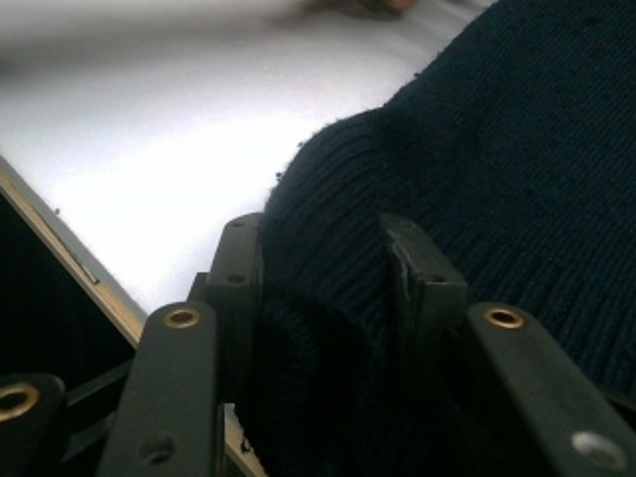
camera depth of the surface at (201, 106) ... 17.1 centimetres
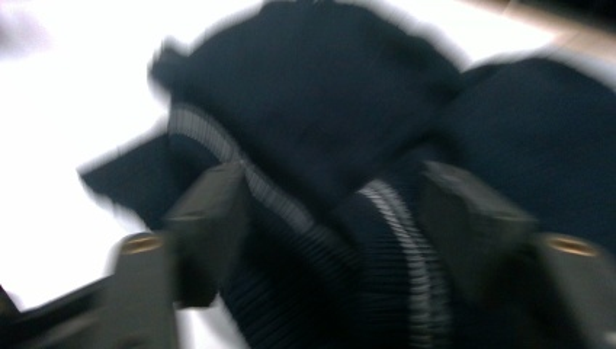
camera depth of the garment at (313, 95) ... 20.2 centimetres
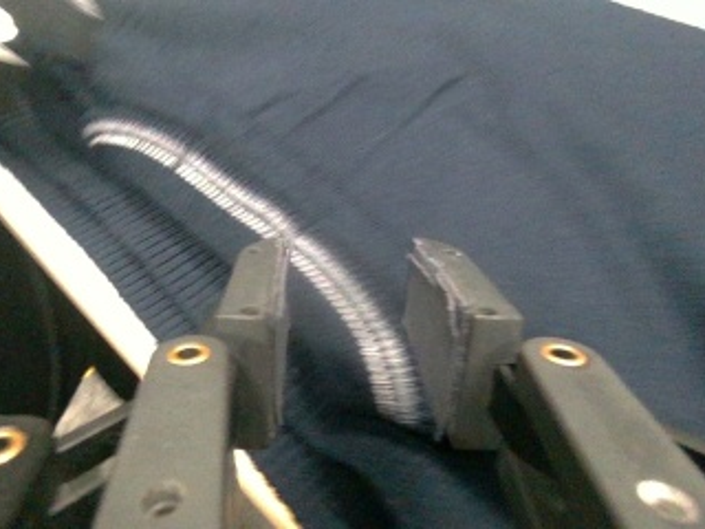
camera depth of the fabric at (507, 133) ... 24.5 centimetres
